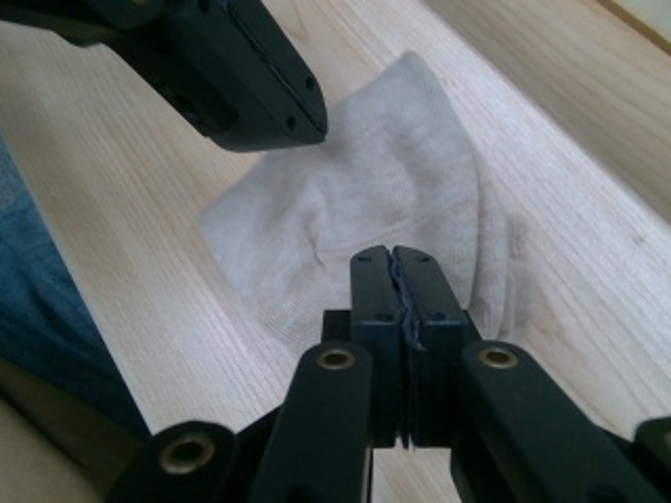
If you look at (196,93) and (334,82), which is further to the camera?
(334,82)

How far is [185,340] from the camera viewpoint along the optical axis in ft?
0.517

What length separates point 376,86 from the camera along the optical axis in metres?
0.164

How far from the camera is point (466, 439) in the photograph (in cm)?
6.3

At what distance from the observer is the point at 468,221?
0.440 ft

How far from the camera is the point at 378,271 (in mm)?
81

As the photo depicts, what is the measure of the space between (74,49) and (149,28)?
6.50 inches

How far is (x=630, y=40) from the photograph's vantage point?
15.2cm

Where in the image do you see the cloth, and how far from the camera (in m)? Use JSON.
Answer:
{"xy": [370, 200], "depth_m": 0.146}

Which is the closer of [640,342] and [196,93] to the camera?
[196,93]

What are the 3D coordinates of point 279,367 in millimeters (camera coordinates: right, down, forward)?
(-18, 38, 148)

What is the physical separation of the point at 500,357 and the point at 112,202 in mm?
163

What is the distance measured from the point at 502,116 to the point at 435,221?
50mm

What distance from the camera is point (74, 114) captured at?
0.638 ft

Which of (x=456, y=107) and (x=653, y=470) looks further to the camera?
(x=456, y=107)

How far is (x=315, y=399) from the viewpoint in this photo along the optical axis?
5.3 cm

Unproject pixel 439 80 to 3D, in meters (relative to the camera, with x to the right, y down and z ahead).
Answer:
(0.038, -0.061, 0.162)
